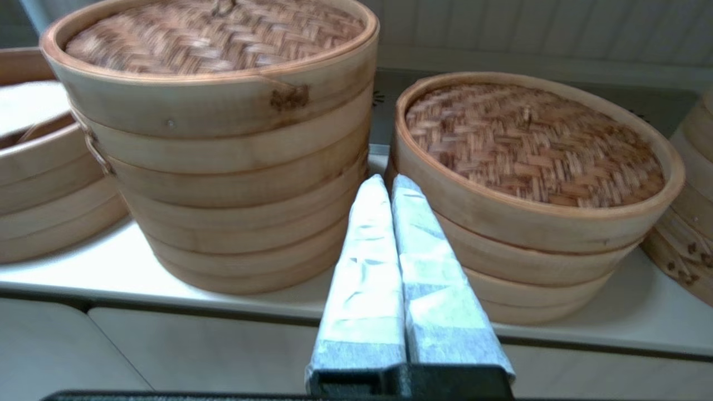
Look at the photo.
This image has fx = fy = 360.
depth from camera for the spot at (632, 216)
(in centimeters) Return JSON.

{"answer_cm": 28.7}

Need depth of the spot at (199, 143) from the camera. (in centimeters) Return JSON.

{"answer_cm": 25.9}

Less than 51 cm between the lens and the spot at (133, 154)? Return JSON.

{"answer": true}

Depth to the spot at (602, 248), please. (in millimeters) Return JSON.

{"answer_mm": 303}

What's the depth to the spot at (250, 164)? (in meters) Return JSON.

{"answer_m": 0.279}

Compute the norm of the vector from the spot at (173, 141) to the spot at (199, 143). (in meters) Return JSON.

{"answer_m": 0.019}

